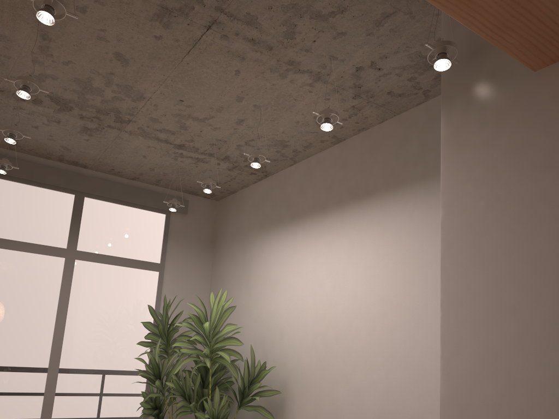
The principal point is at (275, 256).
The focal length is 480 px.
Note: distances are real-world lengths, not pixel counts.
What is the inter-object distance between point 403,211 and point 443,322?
1.42 metres

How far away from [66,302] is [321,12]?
3837 millimetres

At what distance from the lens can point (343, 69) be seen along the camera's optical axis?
10.1 feet

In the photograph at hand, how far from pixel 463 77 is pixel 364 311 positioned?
6.00ft

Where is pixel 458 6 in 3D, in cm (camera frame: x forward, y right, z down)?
(162, 61, -84)

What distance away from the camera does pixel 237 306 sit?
206 inches

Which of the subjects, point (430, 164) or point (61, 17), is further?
point (430, 164)

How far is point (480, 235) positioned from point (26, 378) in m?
4.42

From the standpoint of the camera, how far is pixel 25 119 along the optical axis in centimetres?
412

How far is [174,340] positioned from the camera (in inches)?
197

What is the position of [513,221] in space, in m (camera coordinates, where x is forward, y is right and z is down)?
(1.93, 0.95, -0.14)

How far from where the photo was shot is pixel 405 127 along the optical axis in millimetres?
3523

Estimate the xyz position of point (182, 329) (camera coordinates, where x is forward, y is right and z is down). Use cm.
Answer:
(563, -110, 86)

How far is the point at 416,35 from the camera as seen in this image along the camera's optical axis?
8.86 feet

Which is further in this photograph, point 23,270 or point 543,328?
point 23,270

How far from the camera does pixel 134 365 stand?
17.3ft

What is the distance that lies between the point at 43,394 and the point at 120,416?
818 mm

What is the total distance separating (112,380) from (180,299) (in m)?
1.16

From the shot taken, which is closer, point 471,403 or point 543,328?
point 543,328

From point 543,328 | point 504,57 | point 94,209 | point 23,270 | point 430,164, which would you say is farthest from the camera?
point 94,209

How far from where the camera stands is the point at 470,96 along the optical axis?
2.20 m

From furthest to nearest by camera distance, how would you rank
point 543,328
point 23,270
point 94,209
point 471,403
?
1. point 94,209
2. point 23,270
3. point 471,403
4. point 543,328

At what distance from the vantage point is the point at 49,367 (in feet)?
15.8
